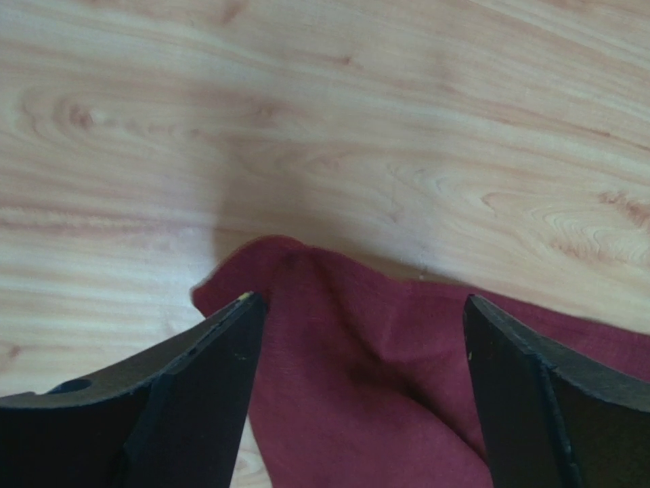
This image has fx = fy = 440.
<question>Say which is more distant from the camera: the spot at pixel column 221, row 463 or the spot at pixel column 458, row 360. Tell me briefly.</question>
<answer>The spot at pixel column 458, row 360 is more distant.</answer>
<question>How far away from the viewer does the spot at pixel column 540, row 339 sit? Tell me briefly.</question>
<answer>Estimated at 9.8cm.</answer>
<question>distance camera the spot at pixel column 50, row 368
Tell me briefly.</question>
<answer>Somewhere near 24.0cm.</answer>
<question>camera to the spot at pixel column 452, row 78 distance pls
Tell me briefly.</question>
<answer>Maybe 23.9cm.</answer>
<question>How much distance separates the camera from the spot at pixel column 318, row 190? Tell me briefly.</question>
<answer>Approximately 24.1cm.</answer>
<question>distance from camera to the spot at pixel column 350, row 253? Tell me briefly.</question>
<answer>The depth is 25.1cm.</answer>
<question>Could you work out the distance between the spot at pixel column 50, row 368 and the spot at pixel column 458, row 360? Tell me briefly.</question>
<answer>It comes to 22.5cm.</answer>
